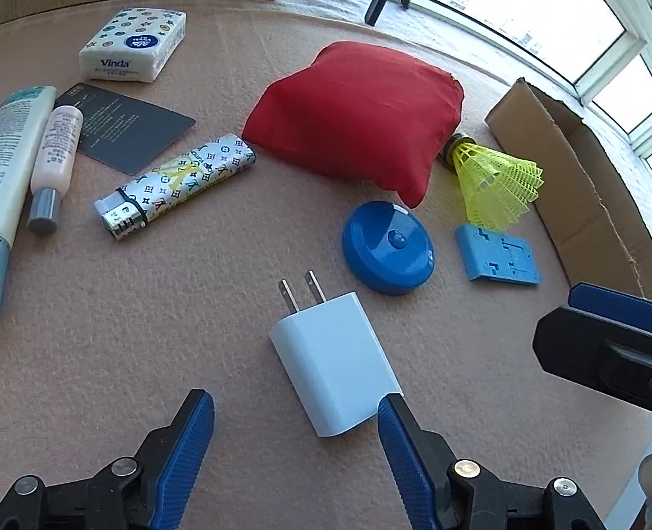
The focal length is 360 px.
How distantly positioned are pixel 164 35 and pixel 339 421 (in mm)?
257

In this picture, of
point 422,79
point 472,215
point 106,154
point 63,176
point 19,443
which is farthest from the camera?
point 472,215

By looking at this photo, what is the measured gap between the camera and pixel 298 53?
0.271 meters

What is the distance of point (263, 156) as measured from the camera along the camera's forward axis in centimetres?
19.5

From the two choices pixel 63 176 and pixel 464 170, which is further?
pixel 464 170

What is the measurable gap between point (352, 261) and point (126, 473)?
136 millimetres

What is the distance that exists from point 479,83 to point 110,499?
20.85 inches

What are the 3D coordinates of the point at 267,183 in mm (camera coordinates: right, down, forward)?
(-31, -45, 187)

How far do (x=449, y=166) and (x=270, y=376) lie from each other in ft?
0.683

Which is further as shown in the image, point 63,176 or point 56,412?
point 63,176

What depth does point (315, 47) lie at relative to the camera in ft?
0.945

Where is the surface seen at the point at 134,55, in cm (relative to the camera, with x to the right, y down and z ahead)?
(-11.7, -13.8, 17.3)

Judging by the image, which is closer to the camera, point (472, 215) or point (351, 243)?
point (351, 243)

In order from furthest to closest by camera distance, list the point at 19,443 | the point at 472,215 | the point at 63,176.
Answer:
the point at 472,215
the point at 63,176
the point at 19,443

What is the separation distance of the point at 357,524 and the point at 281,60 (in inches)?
12.31

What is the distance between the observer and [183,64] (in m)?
0.217

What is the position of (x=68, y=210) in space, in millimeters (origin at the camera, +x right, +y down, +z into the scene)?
(-125, -31, 140)

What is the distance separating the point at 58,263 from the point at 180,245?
0.196ft

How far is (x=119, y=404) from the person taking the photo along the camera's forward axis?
113 millimetres

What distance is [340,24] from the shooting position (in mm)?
336

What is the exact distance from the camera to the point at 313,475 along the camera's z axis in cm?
12.7

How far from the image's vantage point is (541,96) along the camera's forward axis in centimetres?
30.8

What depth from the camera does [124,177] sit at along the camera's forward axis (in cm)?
15.9
